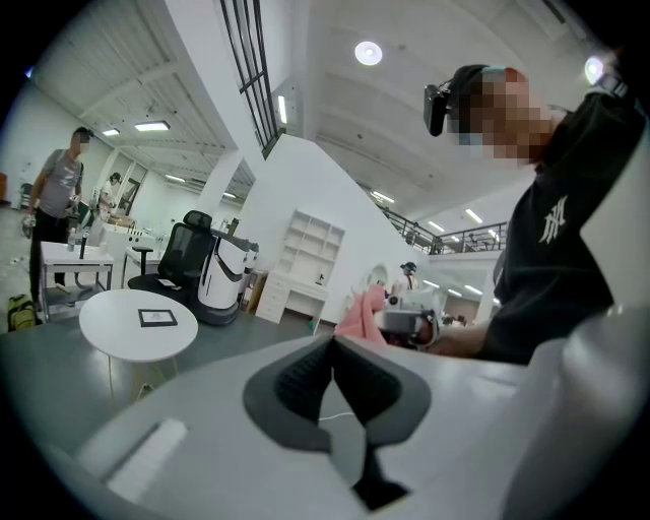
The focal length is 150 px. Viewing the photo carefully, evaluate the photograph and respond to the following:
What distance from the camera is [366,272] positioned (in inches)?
137.16

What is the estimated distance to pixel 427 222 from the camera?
6.547 metres

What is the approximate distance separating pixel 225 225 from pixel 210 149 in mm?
2346

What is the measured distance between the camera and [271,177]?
3.059 m

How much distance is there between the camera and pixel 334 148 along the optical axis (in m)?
5.798

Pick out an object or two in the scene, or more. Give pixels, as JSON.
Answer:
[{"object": "round table", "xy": [110, 330]}]

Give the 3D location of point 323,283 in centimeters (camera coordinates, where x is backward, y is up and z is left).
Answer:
(-317.8, -50.4, 11.0)

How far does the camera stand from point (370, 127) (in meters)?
4.362

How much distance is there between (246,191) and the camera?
4.447 m

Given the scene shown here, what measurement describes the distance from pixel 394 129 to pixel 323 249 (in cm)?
497.3

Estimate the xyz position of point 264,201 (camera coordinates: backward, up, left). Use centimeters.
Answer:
(-302.2, 124.8, 137.1)

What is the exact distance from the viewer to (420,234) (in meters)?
6.282

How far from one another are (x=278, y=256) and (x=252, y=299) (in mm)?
999

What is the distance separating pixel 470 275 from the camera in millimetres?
4505

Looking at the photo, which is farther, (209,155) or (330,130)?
(330,130)

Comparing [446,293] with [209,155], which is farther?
[446,293]

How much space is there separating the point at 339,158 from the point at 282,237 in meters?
5.373

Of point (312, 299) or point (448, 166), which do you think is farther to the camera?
point (448, 166)
